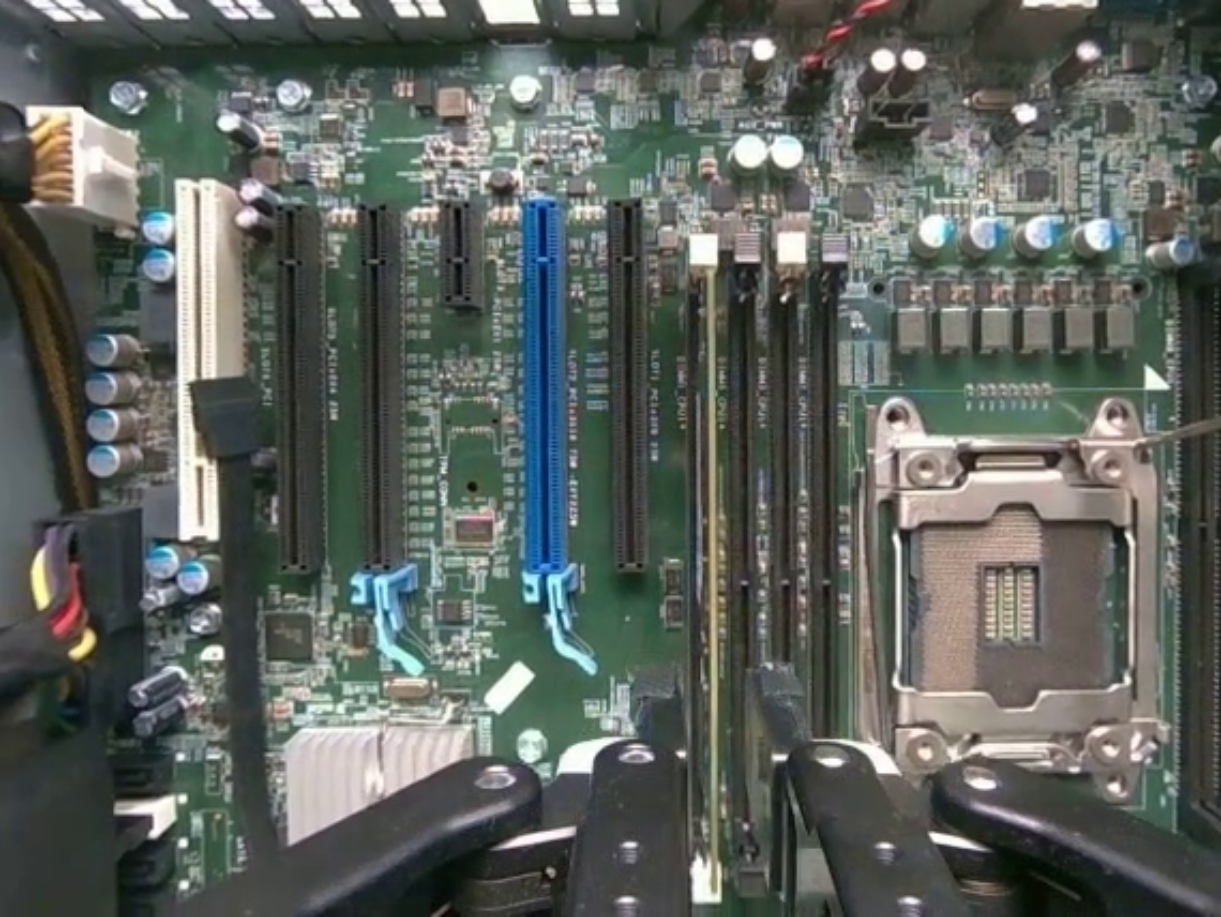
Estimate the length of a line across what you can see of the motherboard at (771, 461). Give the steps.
Actual span ≈ 25.8 cm
Edge pixels: (107, 491), (1136, 446)
Apparent span = √((1136 − 107)² + (491 − 446)²) = 1030 px
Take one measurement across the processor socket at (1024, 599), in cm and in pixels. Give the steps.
Actual span ≈ 7.0 cm
Edge pixels: (885, 599), (1157, 599)
Apparent span = 1157 − 885 = 272 px
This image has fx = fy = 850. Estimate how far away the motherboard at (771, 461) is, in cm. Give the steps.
Depth = focal length × actual span ÷ apparent span = 850 × 25.8 ÷ 1030 = 21.3 cm
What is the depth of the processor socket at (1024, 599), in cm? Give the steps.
Depth = focal length × actual span ÷ apparent span = 850 × 7.0 ÷ 272 = 21.9 cm
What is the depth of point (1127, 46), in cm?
21.2
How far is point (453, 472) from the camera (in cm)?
21.3
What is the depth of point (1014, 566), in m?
0.211
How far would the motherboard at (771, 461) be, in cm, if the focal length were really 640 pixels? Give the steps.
Depth = focal length × actual span ÷ apparent span = 640 × 25.8 ÷ 1030 = 16.0 cm
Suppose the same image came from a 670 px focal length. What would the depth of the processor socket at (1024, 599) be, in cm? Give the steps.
Depth = focal length × actual span ÷ apparent span = 670 × 7.0 ÷ 272 = 17.2 cm
